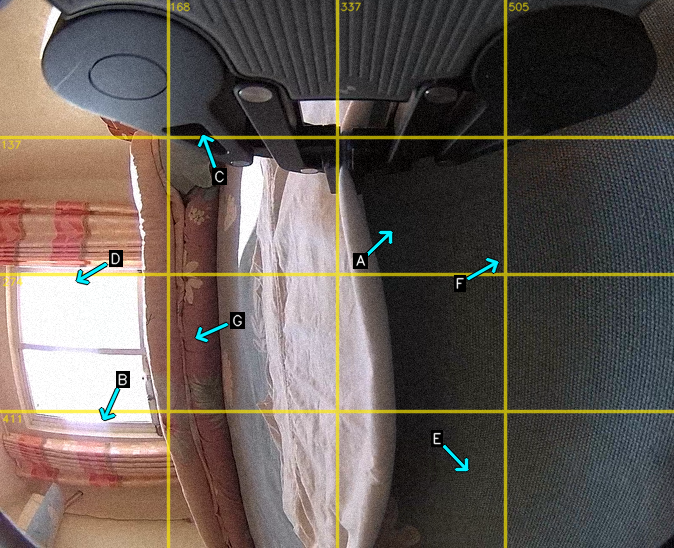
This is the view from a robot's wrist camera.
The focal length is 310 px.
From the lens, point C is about 7.6 cm away.
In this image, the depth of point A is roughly 14.8 cm.
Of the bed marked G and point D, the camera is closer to the bed marked G.
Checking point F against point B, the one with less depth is point F.
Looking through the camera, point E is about 10.1 cm away.
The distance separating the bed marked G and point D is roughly 199.1 cm.
